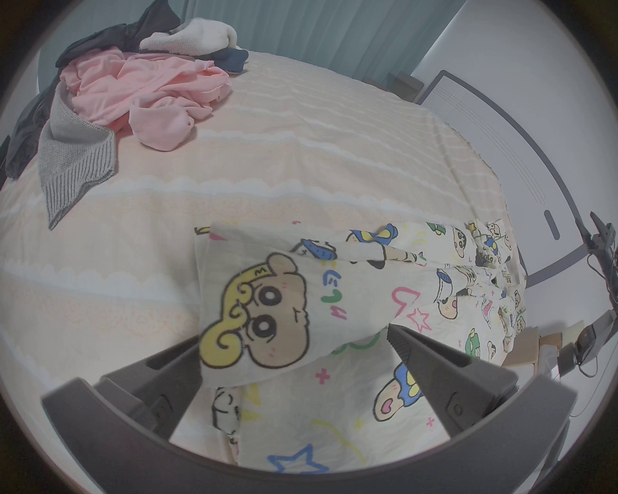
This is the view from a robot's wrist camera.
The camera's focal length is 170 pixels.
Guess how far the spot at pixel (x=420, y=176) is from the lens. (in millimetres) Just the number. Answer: 256
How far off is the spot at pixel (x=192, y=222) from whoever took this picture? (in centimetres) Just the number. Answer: 9.4
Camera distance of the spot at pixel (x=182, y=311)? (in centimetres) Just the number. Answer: 7.2
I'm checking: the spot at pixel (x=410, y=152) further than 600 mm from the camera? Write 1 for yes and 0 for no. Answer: 0
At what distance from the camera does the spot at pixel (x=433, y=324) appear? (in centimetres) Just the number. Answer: 10.8
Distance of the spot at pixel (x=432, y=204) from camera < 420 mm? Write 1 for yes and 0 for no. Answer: 1
